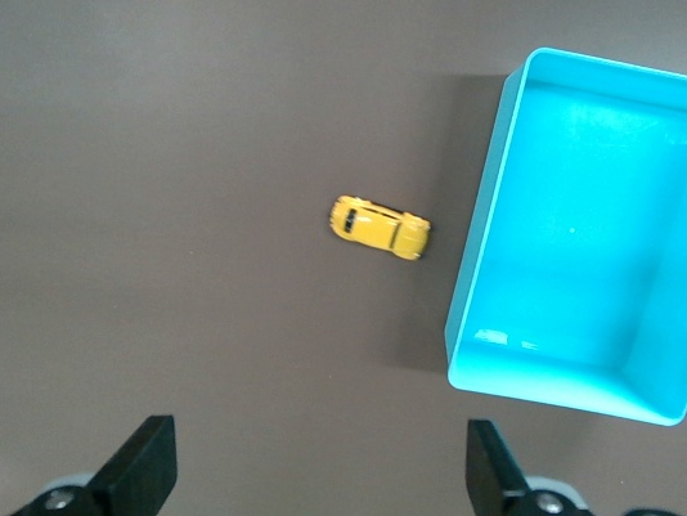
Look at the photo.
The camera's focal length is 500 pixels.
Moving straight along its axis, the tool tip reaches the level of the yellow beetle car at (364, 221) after 37.0 cm.
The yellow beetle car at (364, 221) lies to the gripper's right.
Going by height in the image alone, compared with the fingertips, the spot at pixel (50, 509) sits lower.
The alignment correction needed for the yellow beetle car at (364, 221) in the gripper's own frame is 2.1 cm right and 4.6 cm up.
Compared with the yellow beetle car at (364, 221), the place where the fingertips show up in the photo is lower.
